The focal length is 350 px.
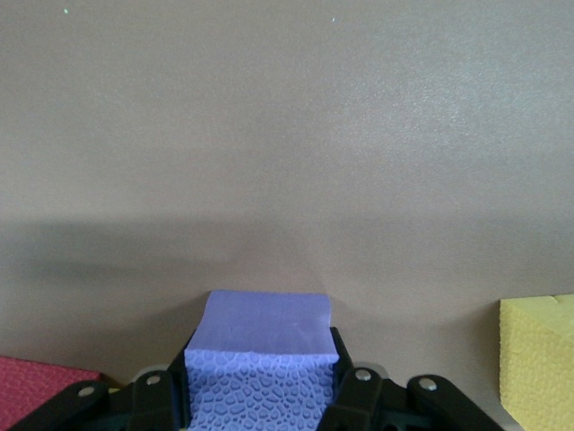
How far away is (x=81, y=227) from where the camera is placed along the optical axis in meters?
0.171

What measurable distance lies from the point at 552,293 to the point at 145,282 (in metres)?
0.212

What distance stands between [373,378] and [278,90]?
0.424ft

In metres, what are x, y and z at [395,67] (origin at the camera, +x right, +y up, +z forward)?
(0.051, 0.072, 0.166)

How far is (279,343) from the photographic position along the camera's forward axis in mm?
118

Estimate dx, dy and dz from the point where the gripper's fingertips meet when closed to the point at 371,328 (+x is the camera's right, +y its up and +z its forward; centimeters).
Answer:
(5.4, 0.2, 1.7)

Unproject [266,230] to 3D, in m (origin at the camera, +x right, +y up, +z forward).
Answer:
(-0.011, -0.007, 0.173)

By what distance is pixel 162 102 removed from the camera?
0.542 feet

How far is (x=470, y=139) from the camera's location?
0.171 m

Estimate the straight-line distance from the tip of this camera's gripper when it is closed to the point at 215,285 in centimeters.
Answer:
3.8

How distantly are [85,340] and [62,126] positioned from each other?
0.108m

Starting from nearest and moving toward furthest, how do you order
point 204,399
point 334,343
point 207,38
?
1. point 204,399
2. point 334,343
3. point 207,38

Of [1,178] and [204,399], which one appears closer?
[204,399]

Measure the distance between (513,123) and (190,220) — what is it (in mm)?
167

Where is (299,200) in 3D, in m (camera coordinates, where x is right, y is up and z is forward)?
(0.005, 0.008, 0.172)

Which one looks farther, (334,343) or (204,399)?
(334,343)

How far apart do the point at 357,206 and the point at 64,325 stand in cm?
16.1

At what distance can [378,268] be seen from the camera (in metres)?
0.177

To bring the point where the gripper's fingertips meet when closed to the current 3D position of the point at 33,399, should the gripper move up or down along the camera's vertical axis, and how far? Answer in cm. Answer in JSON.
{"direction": "down", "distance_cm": 3.3}

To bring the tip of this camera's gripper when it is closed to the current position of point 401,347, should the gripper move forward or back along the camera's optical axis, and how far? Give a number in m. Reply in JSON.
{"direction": "forward", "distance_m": 0.019}

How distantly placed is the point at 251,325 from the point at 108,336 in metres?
0.095

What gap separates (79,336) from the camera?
0.582 feet

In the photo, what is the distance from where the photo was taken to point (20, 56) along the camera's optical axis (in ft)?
0.530

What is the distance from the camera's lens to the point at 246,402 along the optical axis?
10.8 cm

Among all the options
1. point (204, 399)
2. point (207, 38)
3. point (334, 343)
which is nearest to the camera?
point (204, 399)

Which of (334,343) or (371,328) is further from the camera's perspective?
(371,328)

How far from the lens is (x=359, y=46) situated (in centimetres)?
16.4
